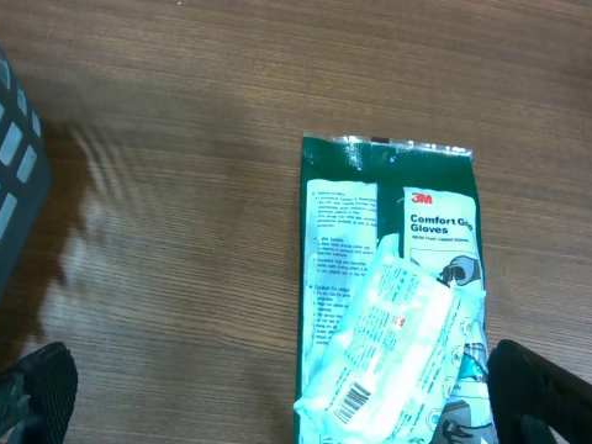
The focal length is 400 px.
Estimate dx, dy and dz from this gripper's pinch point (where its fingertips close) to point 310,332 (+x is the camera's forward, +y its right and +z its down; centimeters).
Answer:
(15.9, 1.2, 3.6)

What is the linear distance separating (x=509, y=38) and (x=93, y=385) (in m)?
0.451

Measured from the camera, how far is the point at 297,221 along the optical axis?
0.293m

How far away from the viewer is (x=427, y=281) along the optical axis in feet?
0.798

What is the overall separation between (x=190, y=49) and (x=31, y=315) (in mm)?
233

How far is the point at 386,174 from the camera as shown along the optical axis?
0.306 m

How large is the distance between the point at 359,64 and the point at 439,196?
13.9cm

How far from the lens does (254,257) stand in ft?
0.917

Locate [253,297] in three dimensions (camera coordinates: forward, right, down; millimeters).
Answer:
(270, -29, 51)

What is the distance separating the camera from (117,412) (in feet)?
0.777

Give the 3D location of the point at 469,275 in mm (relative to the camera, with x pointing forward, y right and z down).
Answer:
(278, 119, 37)

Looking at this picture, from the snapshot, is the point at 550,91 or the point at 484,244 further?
the point at 550,91

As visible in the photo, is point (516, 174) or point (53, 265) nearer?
point (53, 265)

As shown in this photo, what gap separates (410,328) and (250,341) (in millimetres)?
101

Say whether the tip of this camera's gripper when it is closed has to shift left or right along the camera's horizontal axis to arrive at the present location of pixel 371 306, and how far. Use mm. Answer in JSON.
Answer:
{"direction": "right", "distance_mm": 49}

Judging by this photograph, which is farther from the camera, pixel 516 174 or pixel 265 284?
pixel 516 174

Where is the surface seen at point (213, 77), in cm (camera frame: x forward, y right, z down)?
(32.5, -6.7, -11.8)

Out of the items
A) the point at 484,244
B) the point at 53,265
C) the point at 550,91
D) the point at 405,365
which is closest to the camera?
the point at 405,365

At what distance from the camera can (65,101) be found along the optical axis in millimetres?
300

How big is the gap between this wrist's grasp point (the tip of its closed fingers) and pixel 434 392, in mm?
166

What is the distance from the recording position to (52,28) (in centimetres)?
32.0

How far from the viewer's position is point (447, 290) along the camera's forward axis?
0.793 feet

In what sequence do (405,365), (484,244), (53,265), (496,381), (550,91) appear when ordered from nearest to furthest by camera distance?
(496,381) < (405,365) < (53,265) < (484,244) < (550,91)

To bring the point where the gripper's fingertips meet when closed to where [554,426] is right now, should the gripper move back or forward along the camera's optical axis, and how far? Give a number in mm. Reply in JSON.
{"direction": "back", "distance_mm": 25}

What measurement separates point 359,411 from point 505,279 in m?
0.156

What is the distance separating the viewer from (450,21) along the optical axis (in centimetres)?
38.1

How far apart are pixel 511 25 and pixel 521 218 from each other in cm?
20.3
